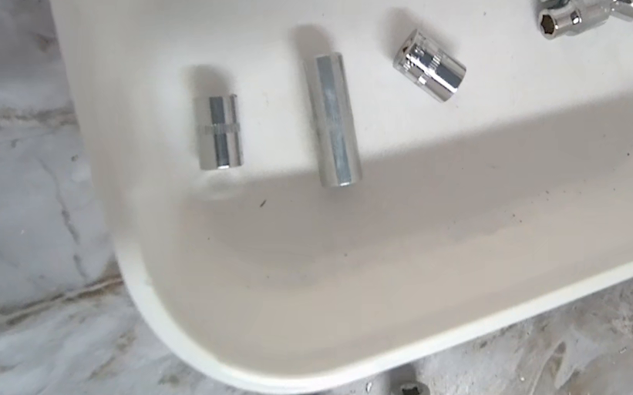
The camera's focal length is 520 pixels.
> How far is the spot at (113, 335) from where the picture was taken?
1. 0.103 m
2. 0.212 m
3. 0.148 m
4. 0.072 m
2
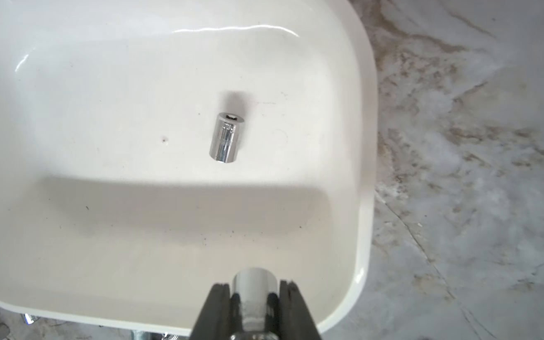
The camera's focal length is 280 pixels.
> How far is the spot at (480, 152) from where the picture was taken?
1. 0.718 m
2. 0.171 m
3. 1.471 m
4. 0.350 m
2
